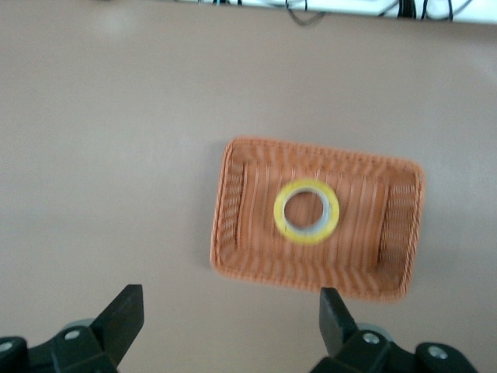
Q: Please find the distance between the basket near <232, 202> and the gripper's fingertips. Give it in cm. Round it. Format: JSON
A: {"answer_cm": 39}
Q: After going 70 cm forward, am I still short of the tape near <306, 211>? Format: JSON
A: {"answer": false}
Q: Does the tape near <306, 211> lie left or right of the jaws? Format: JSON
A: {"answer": "right"}
